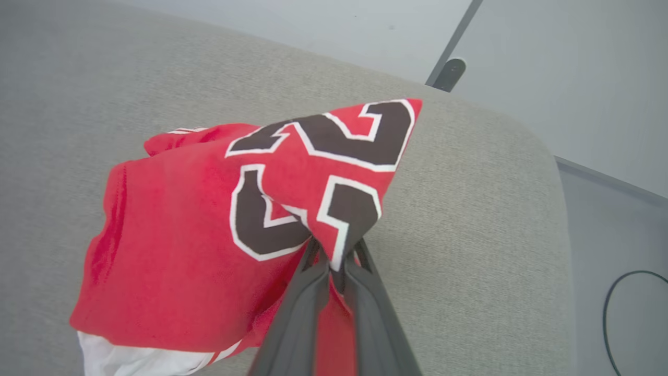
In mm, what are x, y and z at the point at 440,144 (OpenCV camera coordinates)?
(123, -74, 298)

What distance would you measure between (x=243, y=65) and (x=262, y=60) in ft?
0.081

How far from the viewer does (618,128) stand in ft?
1.791

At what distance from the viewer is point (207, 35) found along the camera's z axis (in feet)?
1.065

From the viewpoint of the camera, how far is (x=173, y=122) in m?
0.251

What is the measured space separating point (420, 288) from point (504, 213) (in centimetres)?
13.3

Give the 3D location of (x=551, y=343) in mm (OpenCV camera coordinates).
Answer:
(198, 124, 224)

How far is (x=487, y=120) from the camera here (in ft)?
1.099

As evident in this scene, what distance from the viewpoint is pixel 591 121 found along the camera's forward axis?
54.9 centimetres

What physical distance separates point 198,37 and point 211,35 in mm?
16

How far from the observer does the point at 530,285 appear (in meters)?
0.245

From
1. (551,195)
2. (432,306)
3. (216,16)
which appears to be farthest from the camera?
(216,16)

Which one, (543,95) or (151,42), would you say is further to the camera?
(543,95)

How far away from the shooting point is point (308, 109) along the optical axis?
28.6 centimetres

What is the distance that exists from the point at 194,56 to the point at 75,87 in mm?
126

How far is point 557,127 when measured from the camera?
586 mm

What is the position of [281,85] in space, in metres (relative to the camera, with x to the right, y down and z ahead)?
(-0.062, -0.142, 0.298)

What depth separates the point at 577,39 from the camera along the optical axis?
42.0 centimetres

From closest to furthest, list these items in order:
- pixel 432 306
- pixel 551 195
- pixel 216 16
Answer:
pixel 432 306
pixel 551 195
pixel 216 16

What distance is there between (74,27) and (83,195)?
257 mm

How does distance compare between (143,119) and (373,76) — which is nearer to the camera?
(143,119)

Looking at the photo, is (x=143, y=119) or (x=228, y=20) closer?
(x=143, y=119)
